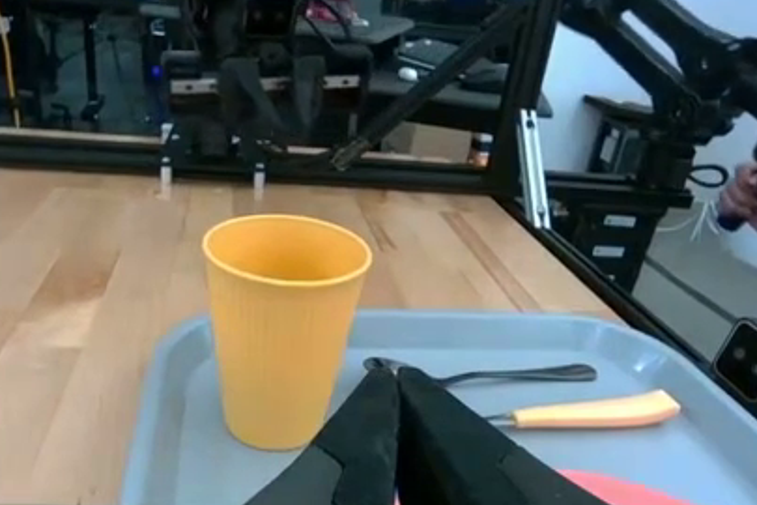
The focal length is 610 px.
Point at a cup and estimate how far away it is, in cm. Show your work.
Pixel: (286, 260)
Edge pixels: (213, 339), (350, 323)
Apparent span = sqrt((350 - 213)^2 + (339 - 323)^2) = 138 px
Real span ≈ 6.9 cm
Depth = focal length * real span / apparent span = 610 * 6.9 / 138 = 30.5 cm
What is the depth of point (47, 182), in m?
0.646
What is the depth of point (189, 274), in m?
0.497
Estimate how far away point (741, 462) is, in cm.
34.6
